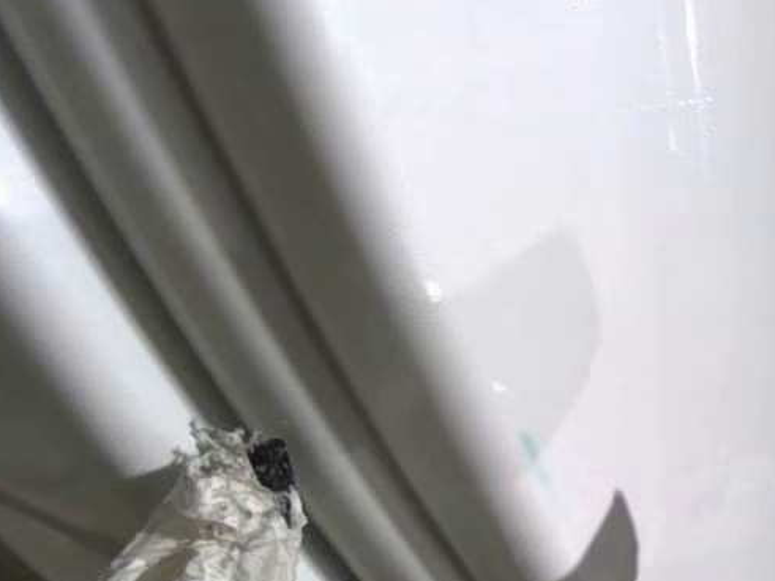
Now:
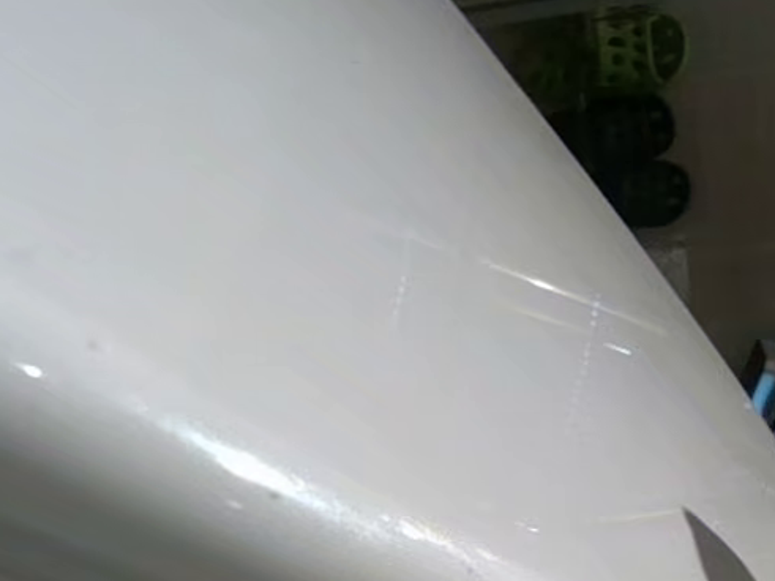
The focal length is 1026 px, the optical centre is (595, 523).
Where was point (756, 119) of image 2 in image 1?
out of view
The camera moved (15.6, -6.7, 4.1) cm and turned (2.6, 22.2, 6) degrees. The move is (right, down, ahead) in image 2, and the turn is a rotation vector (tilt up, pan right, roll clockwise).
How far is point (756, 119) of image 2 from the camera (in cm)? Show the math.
Same point in image 1: out of view, so can't triangulate
Depth by eye ≈ 155.8 cm
